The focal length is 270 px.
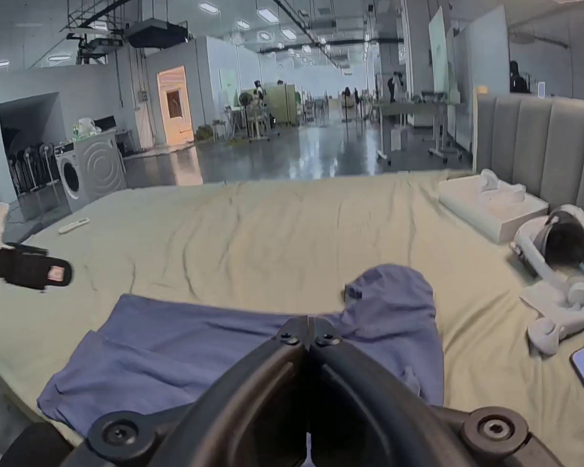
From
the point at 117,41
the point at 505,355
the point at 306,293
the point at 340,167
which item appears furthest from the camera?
the point at 117,41

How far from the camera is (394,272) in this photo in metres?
0.463

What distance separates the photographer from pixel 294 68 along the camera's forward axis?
6287 mm

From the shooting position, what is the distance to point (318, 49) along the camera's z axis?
5.967 metres

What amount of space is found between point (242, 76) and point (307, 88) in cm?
184.1

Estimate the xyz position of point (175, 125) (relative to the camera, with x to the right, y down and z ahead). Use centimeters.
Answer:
(-331.3, -296.3, 681.6)

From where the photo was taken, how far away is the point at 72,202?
2394 millimetres

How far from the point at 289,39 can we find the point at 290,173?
5.339 metres

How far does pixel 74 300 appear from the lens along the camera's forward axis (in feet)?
1.631

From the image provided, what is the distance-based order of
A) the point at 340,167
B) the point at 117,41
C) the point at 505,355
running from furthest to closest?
the point at 117,41 > the point at 340,167 > the point at 505,355

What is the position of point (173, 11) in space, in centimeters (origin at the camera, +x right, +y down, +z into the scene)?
(-330.0, -579.3, 513.2)

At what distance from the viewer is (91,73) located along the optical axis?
5.102 meters

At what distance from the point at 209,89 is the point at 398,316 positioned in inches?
290.90

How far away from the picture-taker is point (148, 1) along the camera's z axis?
468.2cm

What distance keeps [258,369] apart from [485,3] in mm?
7438

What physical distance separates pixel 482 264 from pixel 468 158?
327.6cm

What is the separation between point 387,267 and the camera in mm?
476

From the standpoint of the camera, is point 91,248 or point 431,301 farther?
point 91,248

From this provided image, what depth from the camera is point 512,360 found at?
0.897 ft

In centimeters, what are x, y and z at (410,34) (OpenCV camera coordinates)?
(244.1, -409.1, 422.8)

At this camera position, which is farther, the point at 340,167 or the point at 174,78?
the point at 174,78

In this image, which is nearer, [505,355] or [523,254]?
[505,355]

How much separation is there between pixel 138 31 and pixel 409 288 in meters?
7.587
